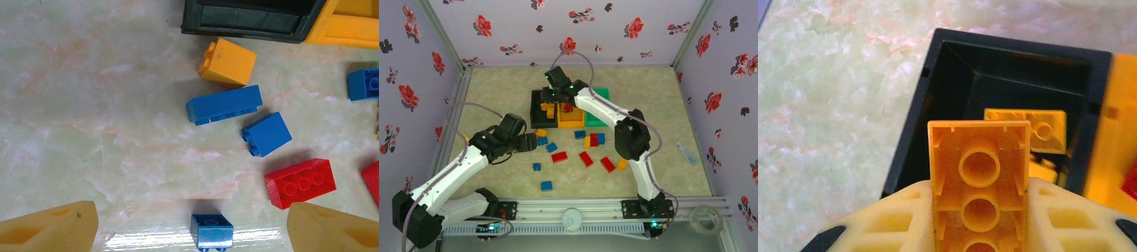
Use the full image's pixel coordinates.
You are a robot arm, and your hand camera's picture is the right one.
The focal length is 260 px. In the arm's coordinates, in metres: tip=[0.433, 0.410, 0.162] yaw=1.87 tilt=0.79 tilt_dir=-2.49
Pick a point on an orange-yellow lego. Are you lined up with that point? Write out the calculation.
Orange-yellow lego: at (979, 161)
Spot straight below the gripper: (979, 193)
Gap right in the picture ~ 0.002 m
Gap up in the picture ~ 0.011 m
Picture right, in the arm's axes = (cos(yaw), sin(yaw)) = (cos(1.87), sin(1.87)) = (-0.295, 0.956)
Picture up, in the arm's axes = (-sin(yaw), cos(yaw)) = (-0.956, -0.295)
Move = gap right * picture right + gap up * picture up = 0.002 * (-0.295, 0.956) + 0.011 * (-0.956, -0.295) = (-0.011, -0.001) m
Target = tip + move = (0.433, 0.410) + (-0.011, -0.001) = (0.422, 0.409) m
Distance to move = sqrt((-0.011)**2 + (-0.001)**2) = 0.011 m
Lined up (within 0.02 m)? 0.011 < 0.02, so yes
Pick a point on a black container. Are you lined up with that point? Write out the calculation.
Black container: at (934, 97)
Spot straight below the gripper: (979, 193)
Gap right in the picture ~ -0.060 m
Gap up in the picture ~ 0.059 m
Picture right, in the arm's axes = (cos(yaw), sin(yaw)) = (cos(1.87), sin(1.87)) = (-0.295, 0.956)
Picture up, in the arm's axes = (-sin(yaw), cos(yaw)) = (-0.956, -0.295)
Move = gap right * picture right + gap up * picture up = -0.060 * (-0.295, 0.956) + 0.059 * (-0.956, -0.295) = (-0.039, -0.075) m
Target = tip + move = (0.433, 0.410) + (-0.039, -0.075) = (0.394, 0.335) m
Distance to move = sqrt((-0.039)**2 + (-0.075)**2) = 0.085 m
Lined up (within 0.02 m)? 0.085 >= 0.02, so no
